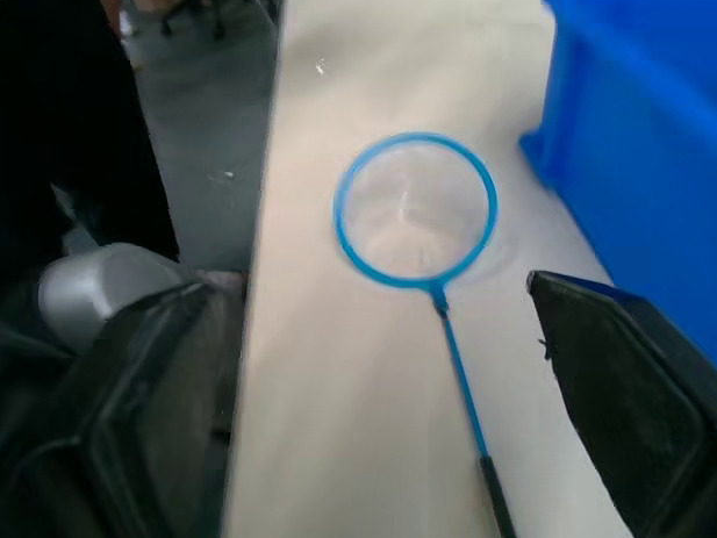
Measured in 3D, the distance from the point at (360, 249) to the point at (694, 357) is 17.6 centimeters.
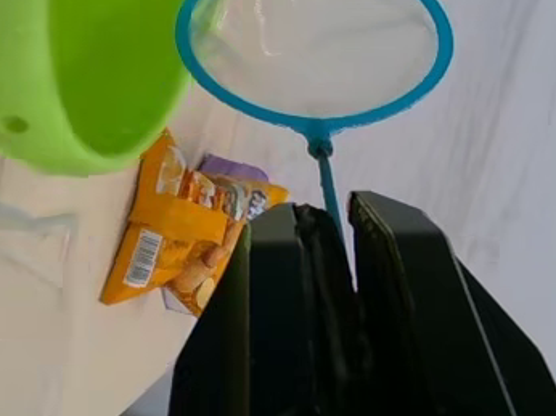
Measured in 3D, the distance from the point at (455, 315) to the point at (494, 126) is 66.2 centimeters.
